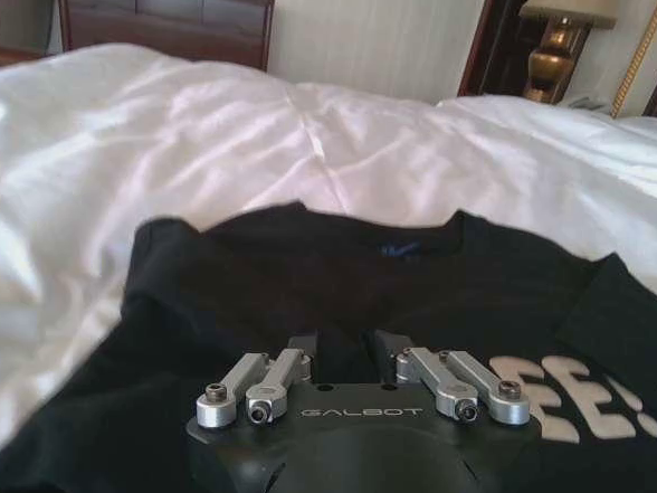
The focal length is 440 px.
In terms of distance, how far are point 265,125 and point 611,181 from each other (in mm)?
611

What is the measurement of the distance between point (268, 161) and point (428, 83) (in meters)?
3.272

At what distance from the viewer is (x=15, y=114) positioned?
0.495 meters

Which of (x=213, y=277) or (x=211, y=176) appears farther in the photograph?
(x=211, y=176)

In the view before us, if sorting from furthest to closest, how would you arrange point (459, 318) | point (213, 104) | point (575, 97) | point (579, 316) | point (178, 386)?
point (575, 97) → point (213, 104) → point (579, 316) → point (459, 318) → point (178, 386)

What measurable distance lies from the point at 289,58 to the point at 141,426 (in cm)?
331.9

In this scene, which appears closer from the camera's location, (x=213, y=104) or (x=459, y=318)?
(x=459, y=318)

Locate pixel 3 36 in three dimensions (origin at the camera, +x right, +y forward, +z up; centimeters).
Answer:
(-164.8, 220.6, 106.7)

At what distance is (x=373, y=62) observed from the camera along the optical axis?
3293 millimetres

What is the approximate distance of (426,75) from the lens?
3420mm

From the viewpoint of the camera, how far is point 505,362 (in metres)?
0.266

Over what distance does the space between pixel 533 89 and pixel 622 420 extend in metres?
2.424

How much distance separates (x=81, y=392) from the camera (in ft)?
0.617

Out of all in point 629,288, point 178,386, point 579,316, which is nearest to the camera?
point 178,386

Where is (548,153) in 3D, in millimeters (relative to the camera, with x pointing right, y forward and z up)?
(423, 849, 179)

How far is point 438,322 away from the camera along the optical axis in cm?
28.4

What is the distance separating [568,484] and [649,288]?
12.36 inches

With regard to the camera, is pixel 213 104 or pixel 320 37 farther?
pixel 320 37

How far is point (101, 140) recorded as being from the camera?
476mm

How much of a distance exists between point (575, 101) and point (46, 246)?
2.285 metres

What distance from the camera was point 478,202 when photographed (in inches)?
20.82

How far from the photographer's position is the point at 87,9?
2368 mm

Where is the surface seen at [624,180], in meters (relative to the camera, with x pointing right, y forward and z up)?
(0.580, 0.862, 0.129)
